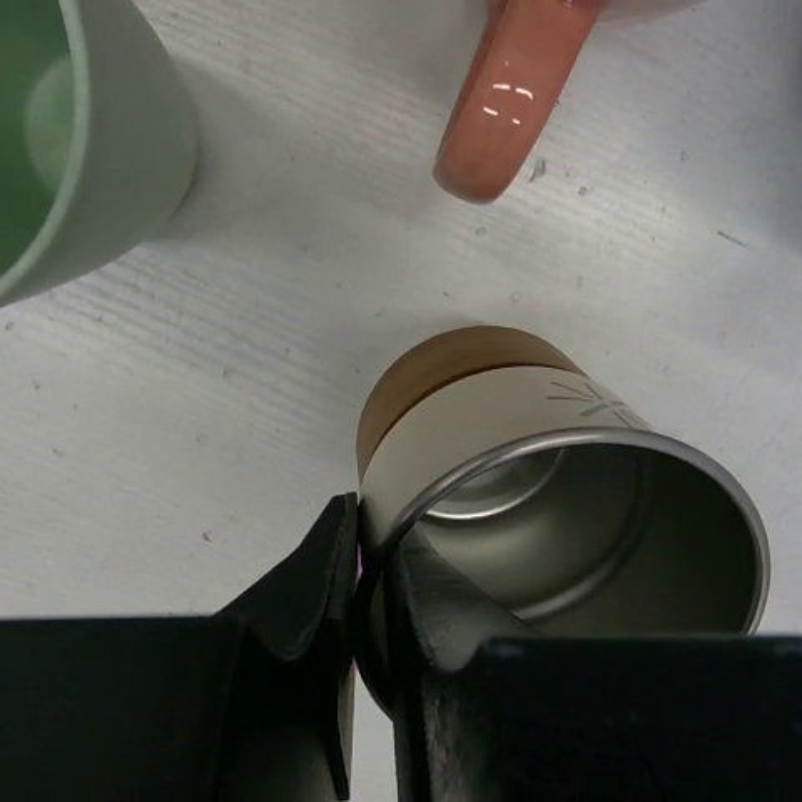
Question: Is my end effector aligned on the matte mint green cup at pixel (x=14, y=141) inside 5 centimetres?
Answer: Nope.

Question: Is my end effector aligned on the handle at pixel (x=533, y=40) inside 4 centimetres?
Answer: Nope.

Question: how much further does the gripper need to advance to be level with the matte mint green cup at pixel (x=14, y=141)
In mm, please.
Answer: 97 millimetres forward.

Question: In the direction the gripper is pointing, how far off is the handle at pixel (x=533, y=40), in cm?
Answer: Approximately 3.9 centimetres.

